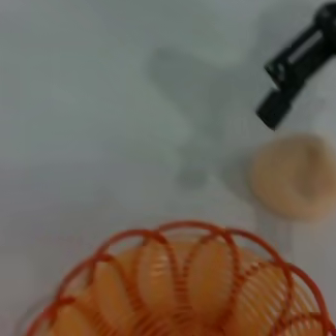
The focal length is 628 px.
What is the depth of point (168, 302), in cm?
31.0
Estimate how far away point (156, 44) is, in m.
0.524
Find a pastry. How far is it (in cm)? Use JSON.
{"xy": [297, 176], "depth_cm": 41.5}
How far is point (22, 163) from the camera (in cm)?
39.6
